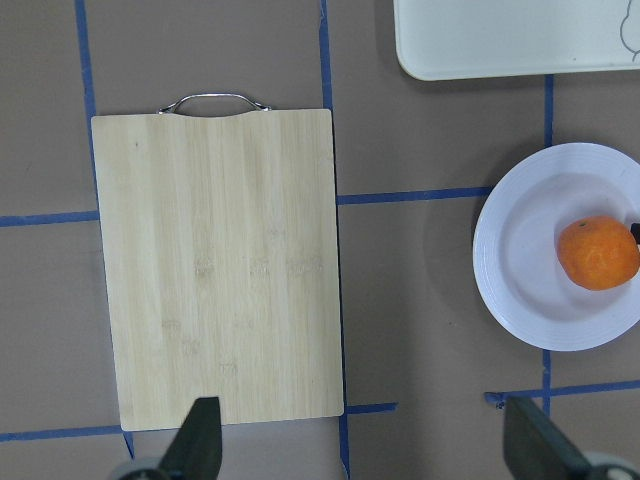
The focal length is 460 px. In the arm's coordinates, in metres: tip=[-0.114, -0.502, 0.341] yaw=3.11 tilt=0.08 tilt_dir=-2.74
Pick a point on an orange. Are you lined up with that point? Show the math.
Orange: at (598, 254)
Going straight down, the gripper lands at: (312, 271)
Gap right in the image ~ 0.286 m
Gap up in the image ~ 0.016 m
Image right, in the arm's axes = (cos(yaw), sin(yaw)) = (cos(3.11), sin(3.11)) = (-1.000, 0.032)
Image up, in the arm's axes = (-sin(yaw), cos(yaw)) = (-0.032, -1.000)
Move = gap right * image right + gap up * image up = 0.286 * (-1.000, 0.032) + 0.016 * (-0.032, -1.000) = (-0.287, -0.007) m
New position = tip + move = (-0.114, -0.502) + (-0.287, -0.007) = (-0.401, -0.509) m
Length of the move = sqrt((-0.287)**2 + (-0.007)**2) = 0.287 m
Lined up (within 0.02 m)? 0.287 >= 0.02, so no
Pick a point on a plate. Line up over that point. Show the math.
Plate: at (567, 182)
Going straight down, the gripper lands at: (312, 271)
Gap right in the image ~ 0.276 m
Gap up in the image ~ 0.090 m
Image right, in the arm's axes = (cos(yaw), sin(yaw)) = (cos(3.11), sin(3.11)) = (-1.000, 0.032)
Image up, in the arm's axes = (-sin(yaw), cos(yaw)) = (-0.032, -1.000)
Move = gap right * image right + gap up * image up = 0.276 * (-1.000, 0.032) + 0.090 * (-0.032, -1.000) = (-0.279, -0.081) m
New position = tip + move = (-0.114, -0.502) + (-0.279, -0.081) = (-0.393, -0.583) m
Length of the move = sqrt((-0.279)**2 + (-0.081)**2) = 0.291 m
Lined up already (within 0.02 m)? 0.291 >= 0.02, so no
